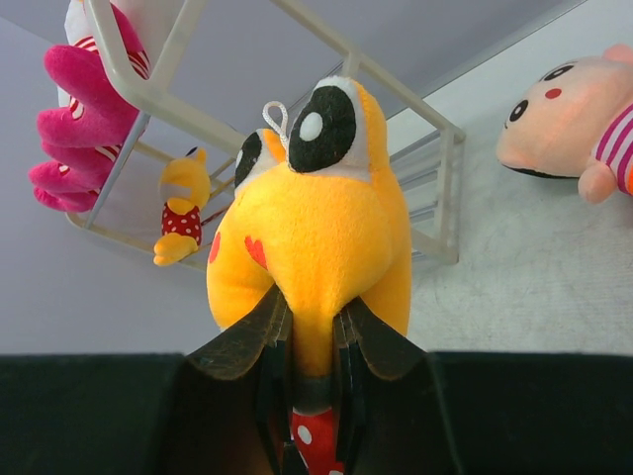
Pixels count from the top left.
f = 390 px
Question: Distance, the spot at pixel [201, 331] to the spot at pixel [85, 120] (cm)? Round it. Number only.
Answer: 53

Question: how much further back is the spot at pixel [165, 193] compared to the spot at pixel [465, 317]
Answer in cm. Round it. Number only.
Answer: 22

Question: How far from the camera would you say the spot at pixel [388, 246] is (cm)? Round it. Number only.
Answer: 12

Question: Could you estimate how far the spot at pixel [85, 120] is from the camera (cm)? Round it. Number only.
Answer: 33

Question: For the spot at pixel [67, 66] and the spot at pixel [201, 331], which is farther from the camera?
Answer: spot at pixel [201, 331]

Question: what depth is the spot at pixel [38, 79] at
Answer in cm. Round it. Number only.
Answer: 68

